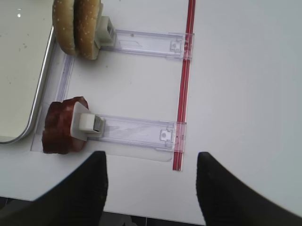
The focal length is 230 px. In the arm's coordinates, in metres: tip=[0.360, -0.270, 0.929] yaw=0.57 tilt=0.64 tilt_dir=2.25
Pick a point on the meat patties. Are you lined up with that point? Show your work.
Meat patties: at (59, 126)
Spot straight below the gripper: (162, 167)
Error right in the picture ~ -0.105 m
Error up in the picture ~ 0.041 m
Picture right, in the arm's axes = (cos(yaw), sin(yaw)) = (cos(0.57), sin(0.57)) = (0.842, 0.540)
Picture up, in the arm's axes = (-sin(yaw), cos(yaw)) = (-0.540, 0.842)
Move = error right * picture right + error up * picture up = -0.105 * (0.842, 0.540) + 0.041 * (-0.540, 0.842) = (-0.111, -0.022) m
New position = tip + move = (0.360, -0.270) + (-0.111, -0.022) = (0.249, -0.292) m
Distance to move = sqrt((-0.111)**2 + (-0.022)**2) = 0.113 m
Lined up (within 0.02 m)? 0.113 >= 0.02, so no
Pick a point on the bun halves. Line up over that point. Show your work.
Bun halves: at (77, 26)
Spot straight below the gripper: (162, 167)
Error right in the picture ~ -0.091 m
Error up in the picture ~ 0.153 m
Picture right, in the arm's axes = (cos(yaw), sin(yaw)) = (cos(0.57), sin(0.57)) = (0.842, 0.540)
Picture up, in the arm's axes = (-sin(yaw), cos(yaw)) = (-0.540, 0.842)
Move = error right * picture right + error up * picture up = -0.091 * (0.842, 0.540) + 0.153 * (-0.540, 0.842) = (-0.159, 0.080) m
New position = tip + move = (0.360, -0.270) + (-0.159, 0.080) = (0.201, -0.190) m
Distance to move = sqrt((-0.159)**2 + 0.080**2) = 0.178 m
Lined up already (within 0.02 m)? 0.178 >= 0.02, so no
